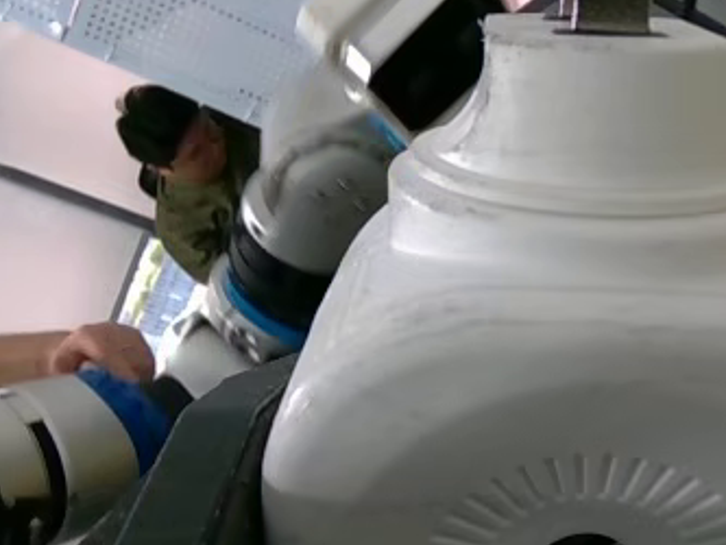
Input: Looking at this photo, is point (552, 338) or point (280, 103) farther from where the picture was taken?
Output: Between point (280, 103) and point (552, 338), the one that lies farther from the camera is point (280, 103).
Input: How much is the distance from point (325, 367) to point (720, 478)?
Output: The real-world distance between point (325, 367) and point (720, 478) is approximately 0.032 m.
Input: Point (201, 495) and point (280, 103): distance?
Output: In the real scene, point (201, 495) and point (280, 103) are separated by 0.255 m, point to point.
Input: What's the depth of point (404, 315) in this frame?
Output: From where the picture was taken, point (404, 315) is about 0.065 m away.
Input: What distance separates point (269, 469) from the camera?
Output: The estimated depth of point (269, 469) from the camera is 0.070 m.
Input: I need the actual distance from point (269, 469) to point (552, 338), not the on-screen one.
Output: As the crow flies, point (269, 469) to point (552, 338) is 0.025 m.
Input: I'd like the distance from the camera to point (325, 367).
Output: The range from the camera to point (325, 367) is 0.067 m.
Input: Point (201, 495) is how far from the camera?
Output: Looking through the camera, point (201, 495) is about 0.070 m away.
